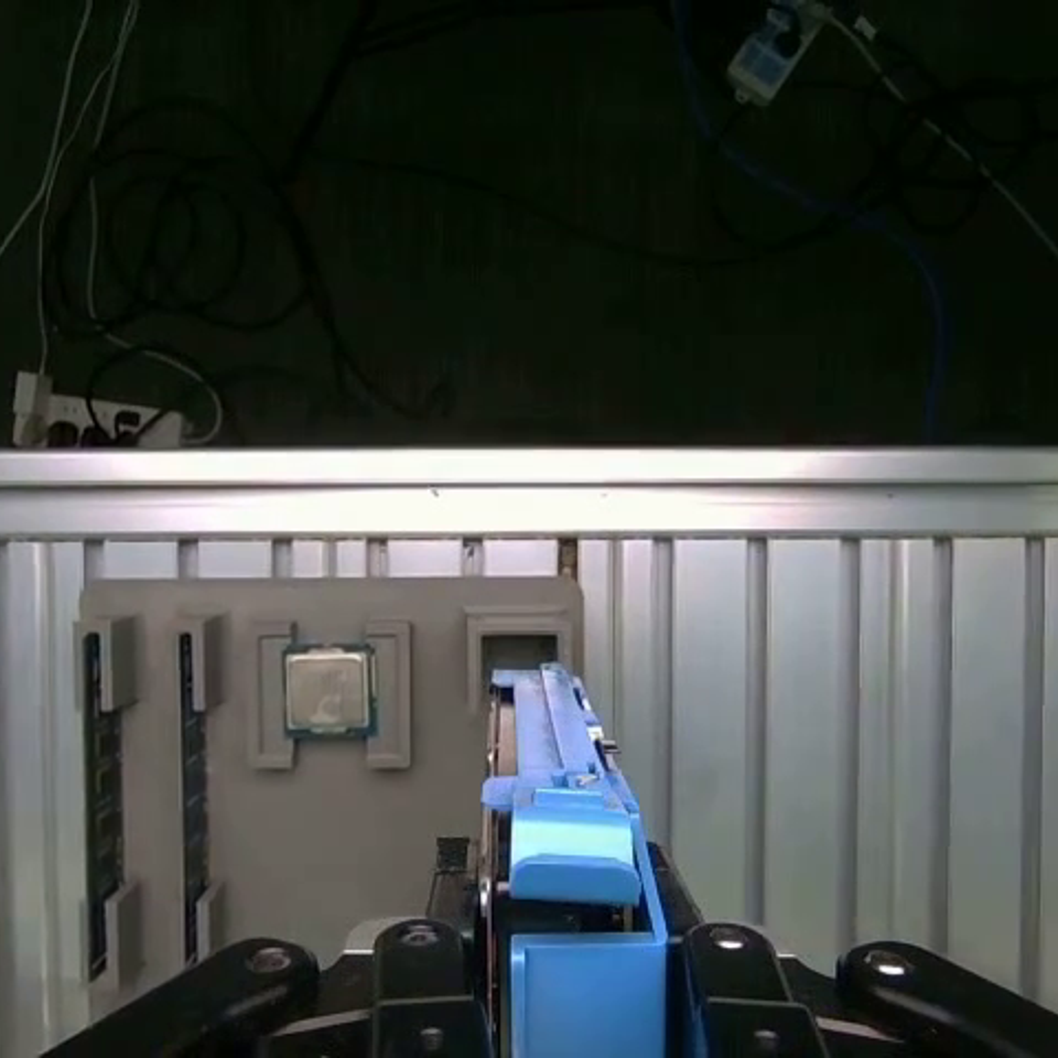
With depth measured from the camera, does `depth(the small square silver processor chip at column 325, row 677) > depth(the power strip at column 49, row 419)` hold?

no

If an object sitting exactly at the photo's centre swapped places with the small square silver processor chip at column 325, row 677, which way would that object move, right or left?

left

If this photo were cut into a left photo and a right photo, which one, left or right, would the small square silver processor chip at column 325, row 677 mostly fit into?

left

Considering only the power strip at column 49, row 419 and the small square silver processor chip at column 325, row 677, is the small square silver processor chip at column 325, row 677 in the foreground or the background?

the foreground

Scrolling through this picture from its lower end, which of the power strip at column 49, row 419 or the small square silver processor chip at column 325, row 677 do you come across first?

the small square silver processor chip

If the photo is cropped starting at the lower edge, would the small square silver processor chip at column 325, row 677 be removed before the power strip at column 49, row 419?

yes

